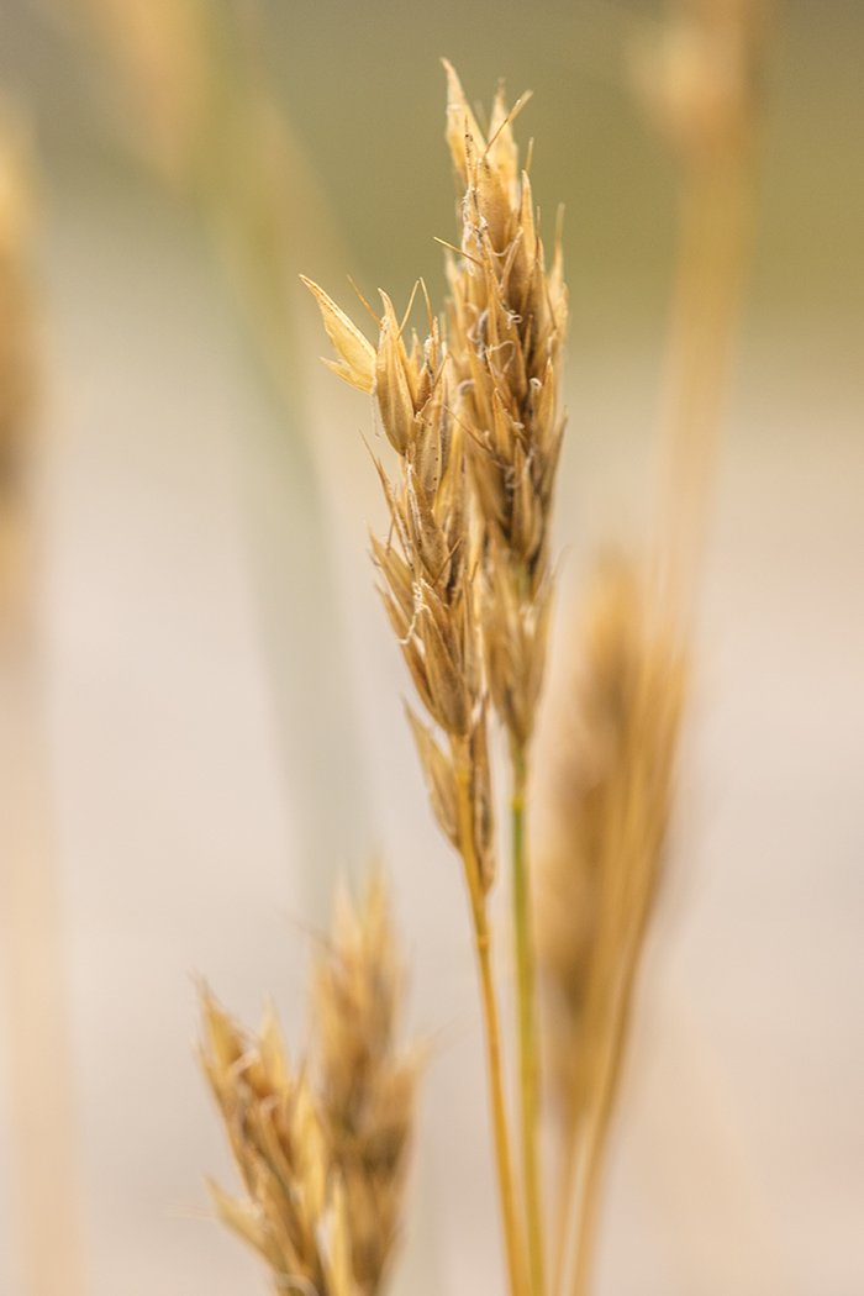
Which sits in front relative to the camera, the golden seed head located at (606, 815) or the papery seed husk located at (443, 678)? the papery seed husk
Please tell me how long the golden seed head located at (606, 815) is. 0.045 m
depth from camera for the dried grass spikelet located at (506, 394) 0.091 m
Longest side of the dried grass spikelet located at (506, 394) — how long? 0.034 m
